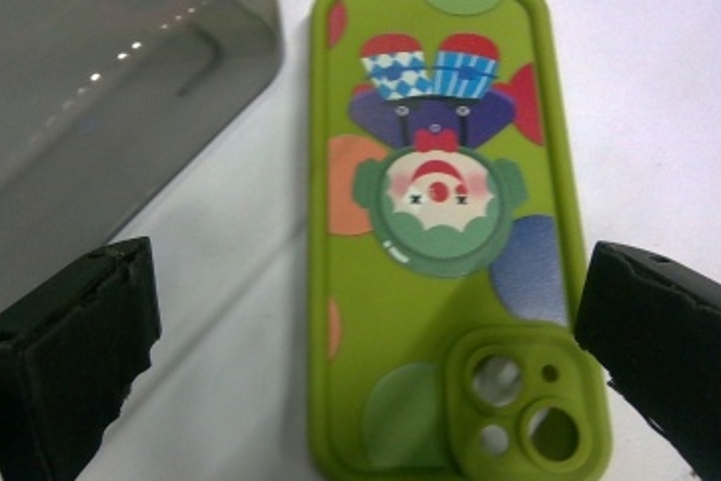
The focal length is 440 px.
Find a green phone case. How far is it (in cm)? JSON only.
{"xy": [457, 381], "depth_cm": 11.0}
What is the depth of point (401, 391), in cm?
11.1
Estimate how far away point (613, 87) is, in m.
0.14
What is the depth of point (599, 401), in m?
0.11
